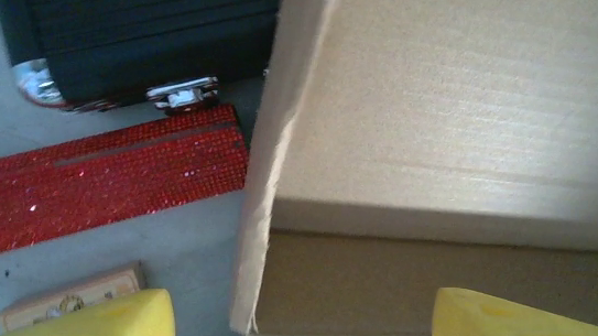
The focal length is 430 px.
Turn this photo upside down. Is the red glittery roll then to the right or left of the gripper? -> right
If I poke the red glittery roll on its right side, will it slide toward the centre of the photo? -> no
